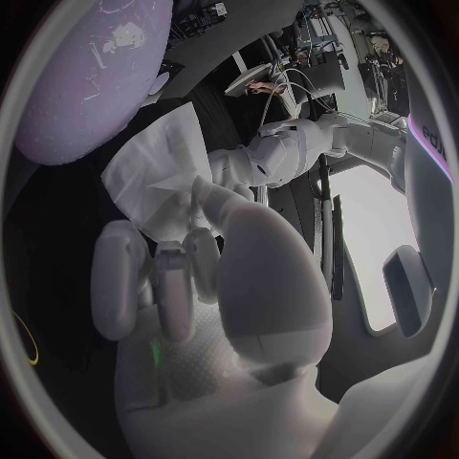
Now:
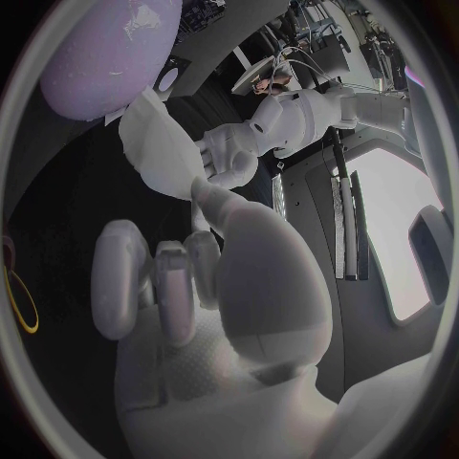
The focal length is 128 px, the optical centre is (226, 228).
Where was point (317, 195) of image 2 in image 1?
[301, 204]
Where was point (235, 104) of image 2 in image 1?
[227, 105]
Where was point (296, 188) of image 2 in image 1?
[281, 195]
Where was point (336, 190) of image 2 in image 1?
[317, 210]
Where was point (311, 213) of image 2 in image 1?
[293, 221]
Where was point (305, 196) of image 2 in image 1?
[289, 203]
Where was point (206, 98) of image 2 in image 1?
[198, 97]
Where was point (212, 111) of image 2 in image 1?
[203, 110]
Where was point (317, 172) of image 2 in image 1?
[303, 181]
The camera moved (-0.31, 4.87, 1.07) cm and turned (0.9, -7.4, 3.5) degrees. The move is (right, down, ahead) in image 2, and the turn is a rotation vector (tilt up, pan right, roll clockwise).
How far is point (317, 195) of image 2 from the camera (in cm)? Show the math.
Match in image 1: (301, 204)
Lens distortion: too large to triangulate
Estimated depth ≈ 181.7 cm
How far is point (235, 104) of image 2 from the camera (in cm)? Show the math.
Match in image 1: (227, 105)
Lens distortion: small
With the camera's turn undone = (227, 105) rotated by (-0.9, 7.4, -3.5) degrees = (236, 108)
Disparity in y = 108 - 104 = 4 px, too small to triangulate
Estimated depth ≈ 216.6 cm
